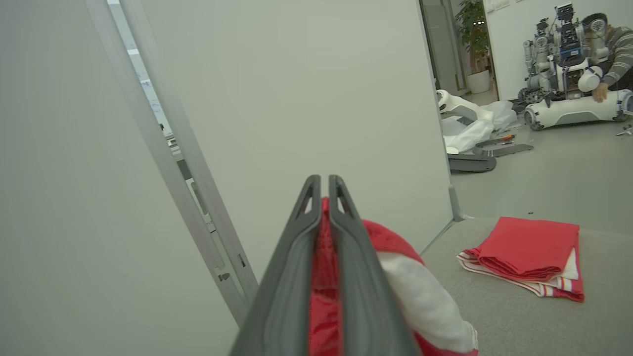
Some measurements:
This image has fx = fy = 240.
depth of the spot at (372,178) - 0.820 m
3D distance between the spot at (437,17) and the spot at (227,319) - 4.331 m
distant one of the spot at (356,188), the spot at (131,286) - the spot at (356,188)
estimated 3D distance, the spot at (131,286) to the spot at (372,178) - 0.687 m
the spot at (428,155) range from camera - 1.014 m
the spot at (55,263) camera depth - 0.374 m
